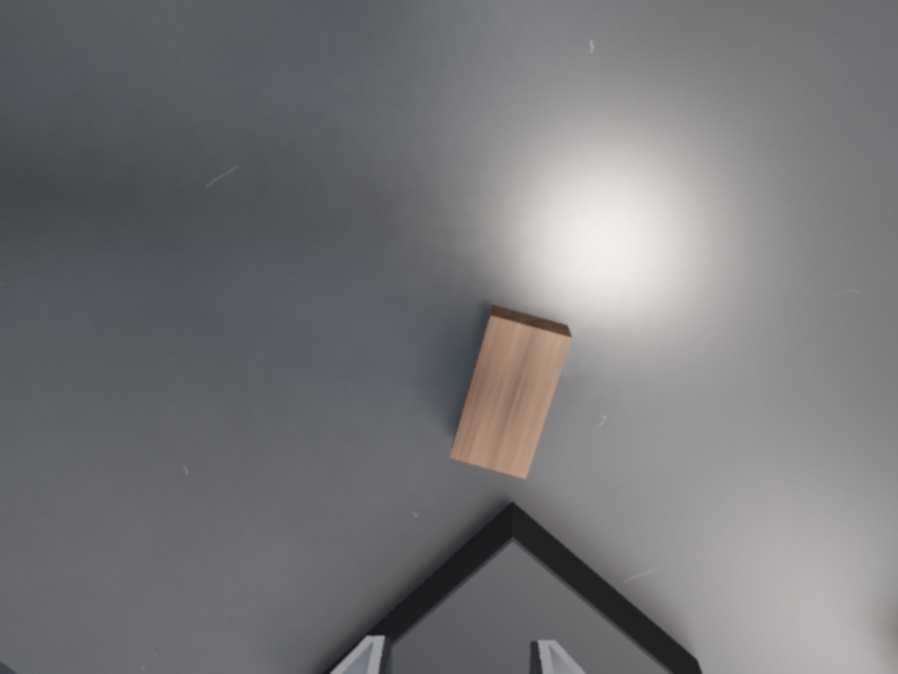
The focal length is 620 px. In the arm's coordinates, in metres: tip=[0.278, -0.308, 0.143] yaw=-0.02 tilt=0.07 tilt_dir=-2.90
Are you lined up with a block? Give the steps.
Block: pixel (510, 391)
Spot straight below the gripper: (483, 433)
Offset right in the image ≈ 0.008 m
Offset up in the image ≈ 0.014 m
Image right, in the arm's axes = (cos(yaw), sin(yaw)) = (cos(-0.02), sin(-0.02)) = (1.000, -0.020)
Image up, in the arm's axes = (-sin(yaw), cos(yaw)) = (0.020, 1.000)
Move = offset right × image right + offset up × image up = 0.008 × (1.000, -0.020) + 0.014 × (0.020, 1.000) = (0.008, 0.014) m
Goal = tip + move = (0.278, -0.308) + (0.008, 0.014) = (0.286, -0.294) m
Distance to move = √(0.008² + 0.014²) = 0.016 m
Lined up (within 0.02 m)? 0.016 < 0.02, so yes
